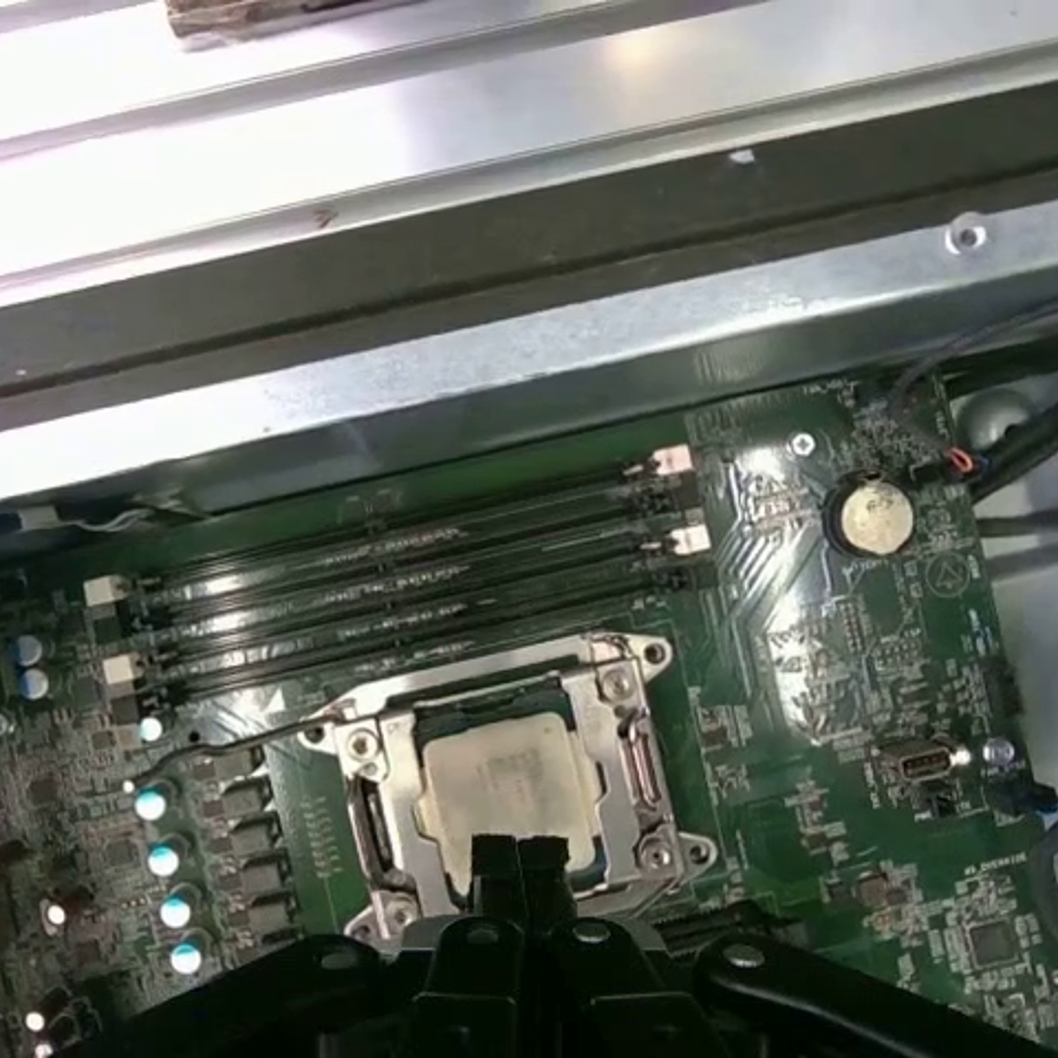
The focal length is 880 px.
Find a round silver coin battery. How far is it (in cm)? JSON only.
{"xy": [867, 514], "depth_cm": 23.3}
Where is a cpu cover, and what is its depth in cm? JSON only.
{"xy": [642, 776], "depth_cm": 23.1}
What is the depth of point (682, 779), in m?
0.24
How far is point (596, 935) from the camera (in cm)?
11.3
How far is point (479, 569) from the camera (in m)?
0.23
